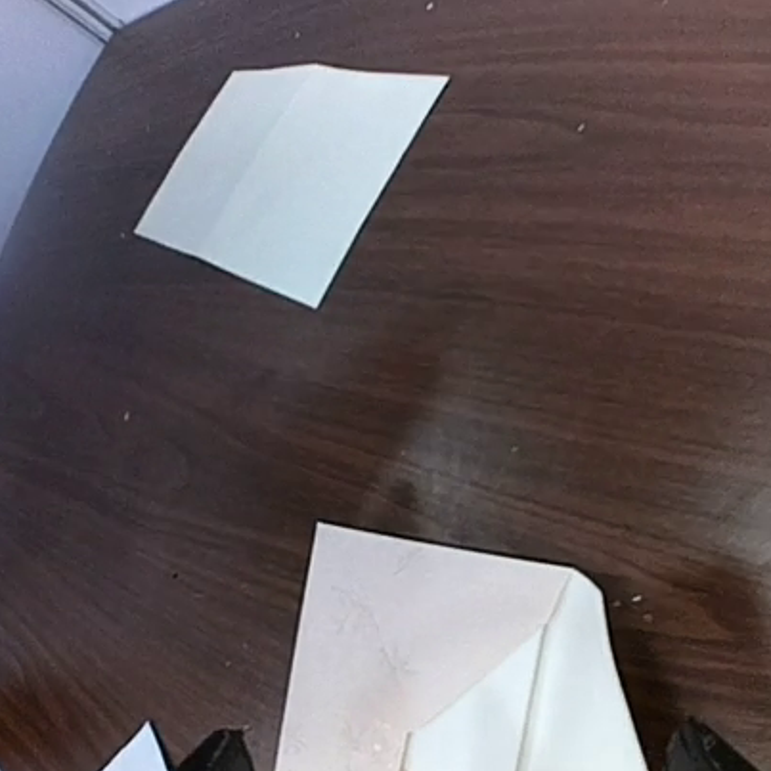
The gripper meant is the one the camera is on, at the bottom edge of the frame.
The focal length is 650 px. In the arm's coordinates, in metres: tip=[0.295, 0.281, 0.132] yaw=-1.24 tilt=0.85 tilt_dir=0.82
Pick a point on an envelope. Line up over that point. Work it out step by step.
Envelope: pixel (460, 745)
Where the gripper would land: (627, 692)
Offset right in the picture ~ -0.064 m
Offset up in the picture ~ -0.021 m
Picture right, in the arm's axes = (cos(yaw), sin(yaw)) = (cos(-1.24), sin(-1.24)) = (0.325, -0.946)
Picture up, in the arm's axes = (-sin(yaw), cos(yaw)) = (0.946, 0.325)
Move = offset right * picture right + offset up * picture up = -0.064 * (0.325, -0.946) + (-0.021) * (0.946, 0.325) = (-0.041, 0.054) m
Target = tip + move = (0.295, 0.281) + (-0.041, 0.054) = (0.254, 0.335) m
Distance to move = sqrt((-0.041)**2 + 0.054**2) = 0.068 m
Lined up already (within 0.02 m)? 0.068 >= 0.02, so no
